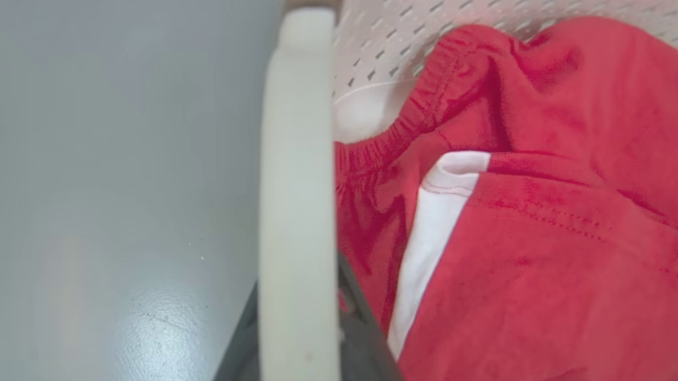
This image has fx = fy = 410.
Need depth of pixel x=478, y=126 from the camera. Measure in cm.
16.8 centimetres
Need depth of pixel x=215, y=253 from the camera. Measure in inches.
14.9 inches
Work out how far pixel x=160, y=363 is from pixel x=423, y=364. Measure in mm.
297 millimetres
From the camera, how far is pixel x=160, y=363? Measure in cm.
35.6 centimetres
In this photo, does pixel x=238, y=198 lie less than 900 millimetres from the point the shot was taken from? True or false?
True
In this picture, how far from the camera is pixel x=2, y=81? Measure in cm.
33.5 centimetres
